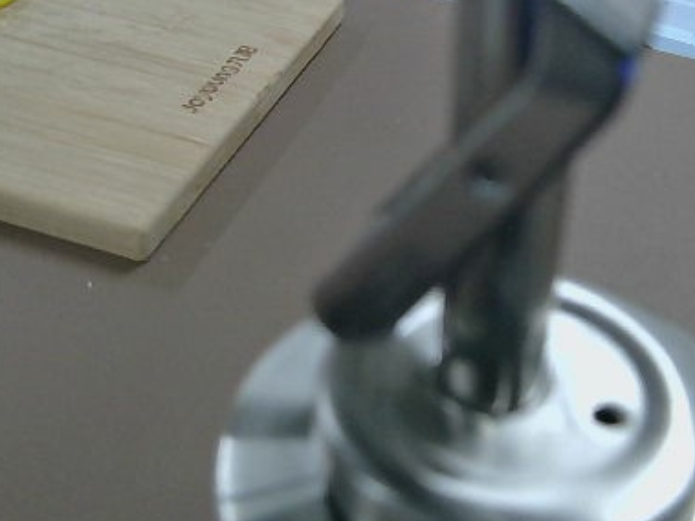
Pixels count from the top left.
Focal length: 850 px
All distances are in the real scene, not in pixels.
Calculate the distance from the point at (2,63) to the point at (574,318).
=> 34 centimetres
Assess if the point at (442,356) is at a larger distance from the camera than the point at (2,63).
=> no
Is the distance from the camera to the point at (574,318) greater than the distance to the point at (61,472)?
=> no
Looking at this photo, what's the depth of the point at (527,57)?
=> 13 centimetres
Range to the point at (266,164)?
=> 40 centimetres
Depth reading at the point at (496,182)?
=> 14 centimetres
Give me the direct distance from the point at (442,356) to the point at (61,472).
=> 15 centimetres
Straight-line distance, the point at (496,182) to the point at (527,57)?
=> 2 centimetres
